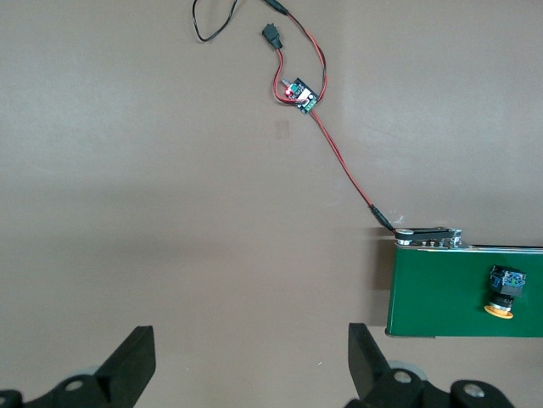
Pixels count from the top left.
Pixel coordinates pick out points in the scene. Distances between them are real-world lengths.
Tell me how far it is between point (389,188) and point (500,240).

about 23.4 cm

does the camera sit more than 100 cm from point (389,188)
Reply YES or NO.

NO

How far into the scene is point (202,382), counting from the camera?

about 62.1 cm

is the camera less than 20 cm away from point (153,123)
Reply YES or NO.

NO

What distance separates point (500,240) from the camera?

about 59.4 cm

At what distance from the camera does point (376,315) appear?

about 61.1 cm

